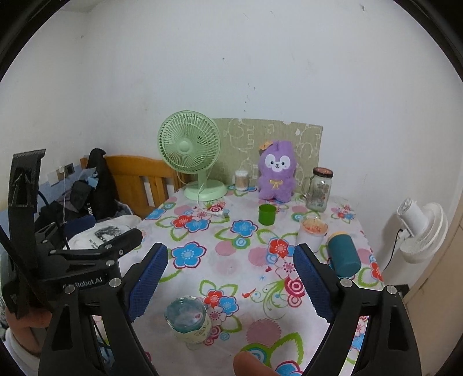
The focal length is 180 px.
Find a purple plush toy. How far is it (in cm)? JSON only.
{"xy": [277, 162], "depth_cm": 60.7}
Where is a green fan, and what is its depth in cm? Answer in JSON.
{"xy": [188, 140], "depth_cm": 51.3}
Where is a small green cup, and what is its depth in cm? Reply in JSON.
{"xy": [267, 212], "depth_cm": 49.4}
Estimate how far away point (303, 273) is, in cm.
9.9
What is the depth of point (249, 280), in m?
0.338
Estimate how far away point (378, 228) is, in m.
0.648
